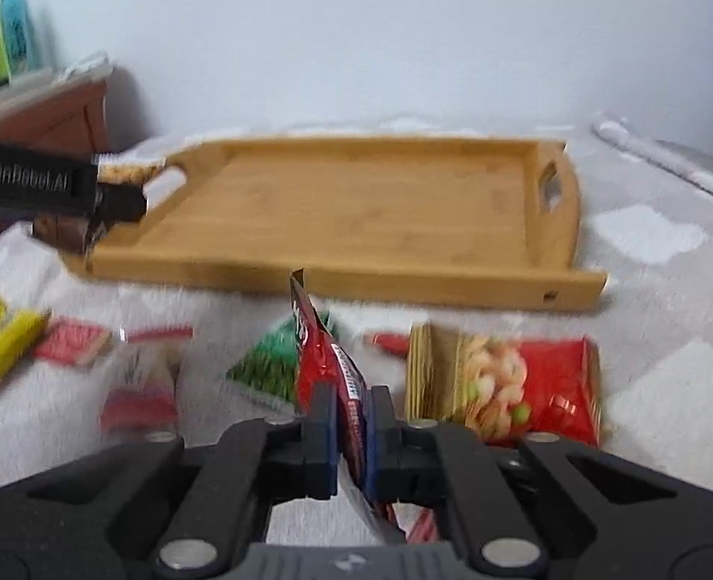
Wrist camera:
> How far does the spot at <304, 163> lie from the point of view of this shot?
53.9 cm
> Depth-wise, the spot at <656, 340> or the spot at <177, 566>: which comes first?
the spot at <177, 566>
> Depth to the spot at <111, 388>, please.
27.9 cm
